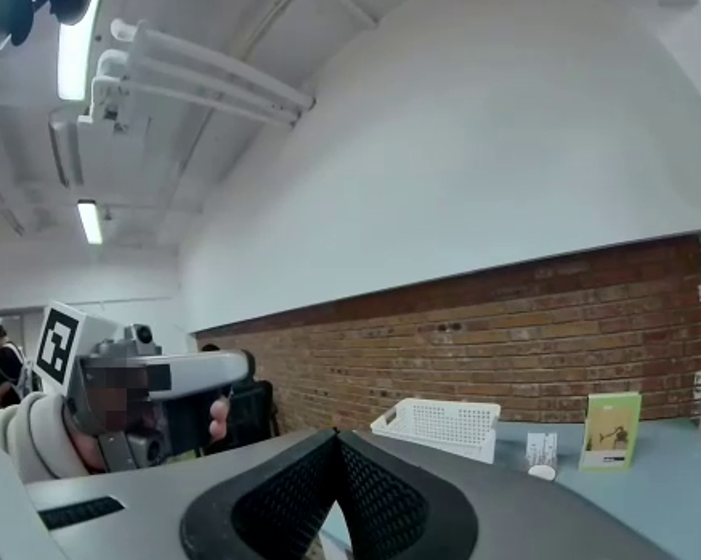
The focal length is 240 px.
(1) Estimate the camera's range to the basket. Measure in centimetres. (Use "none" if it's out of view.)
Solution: 75.5
